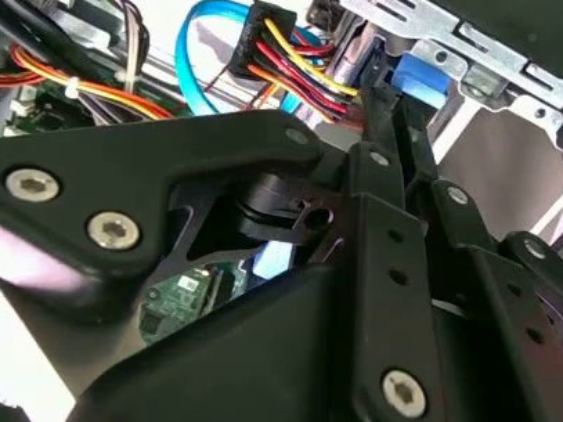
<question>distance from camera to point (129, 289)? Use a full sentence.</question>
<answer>The range from the camera to point (129, 289) is 7.4 cm.</answer>
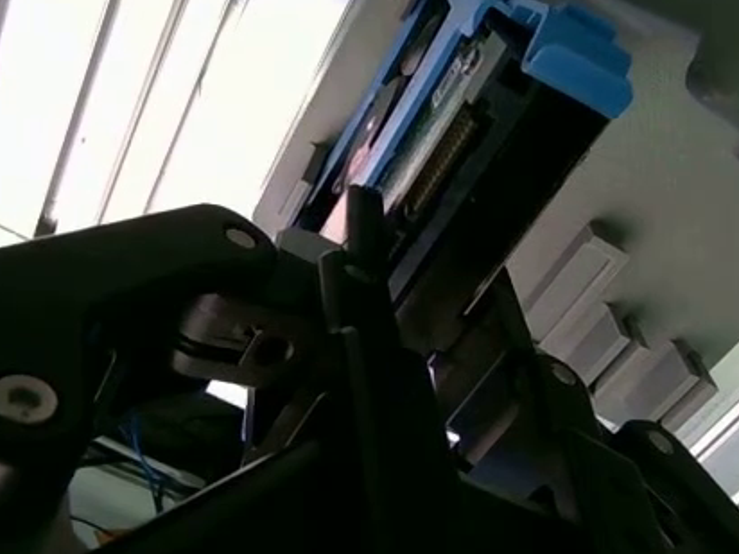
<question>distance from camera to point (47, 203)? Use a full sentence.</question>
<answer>The range from the camera to point (47, 203) is 30.9 cm.</answer>
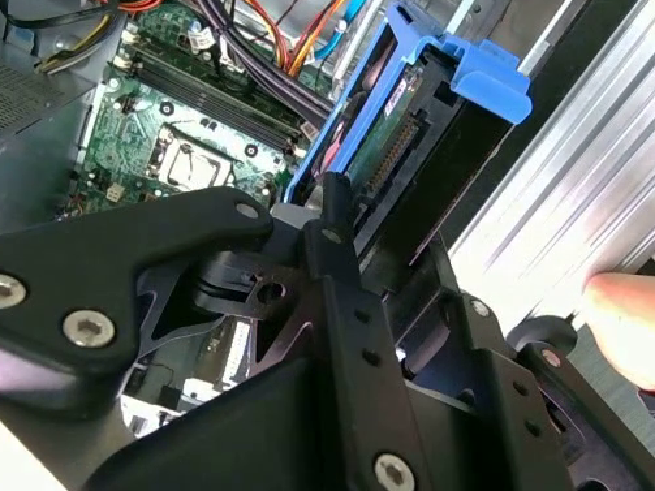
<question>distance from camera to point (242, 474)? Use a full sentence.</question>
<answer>The range from the camera to point (242, 474) is 6.3 cm.</answer>
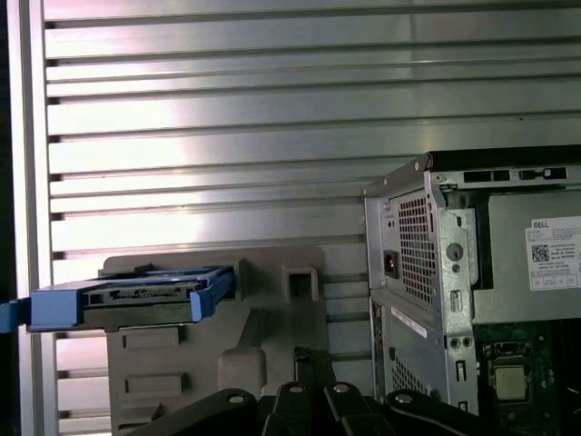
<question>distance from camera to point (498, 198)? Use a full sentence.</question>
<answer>The range from the camera to point (498, 198) is 21.1 cm.</answer>
